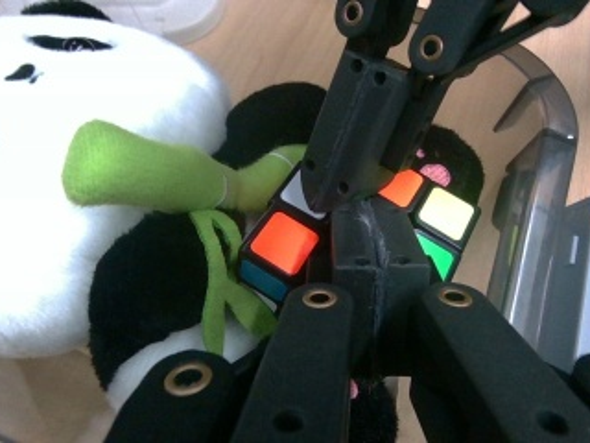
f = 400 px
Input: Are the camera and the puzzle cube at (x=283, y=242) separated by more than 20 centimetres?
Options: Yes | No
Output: No
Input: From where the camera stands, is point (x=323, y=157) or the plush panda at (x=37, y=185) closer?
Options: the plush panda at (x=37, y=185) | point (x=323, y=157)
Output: point (x=323, y=157)
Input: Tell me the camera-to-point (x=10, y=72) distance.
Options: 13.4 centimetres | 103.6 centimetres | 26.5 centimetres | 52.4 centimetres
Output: 13.4 centimetres
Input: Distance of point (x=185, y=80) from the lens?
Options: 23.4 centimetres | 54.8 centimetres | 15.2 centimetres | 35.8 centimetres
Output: 15.2 centimetres
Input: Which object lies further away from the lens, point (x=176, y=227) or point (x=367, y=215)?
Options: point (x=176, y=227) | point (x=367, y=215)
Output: point (x=176, y=227)
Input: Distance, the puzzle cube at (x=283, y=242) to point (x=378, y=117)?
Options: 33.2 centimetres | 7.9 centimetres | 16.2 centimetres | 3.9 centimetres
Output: 3.9 centimetres
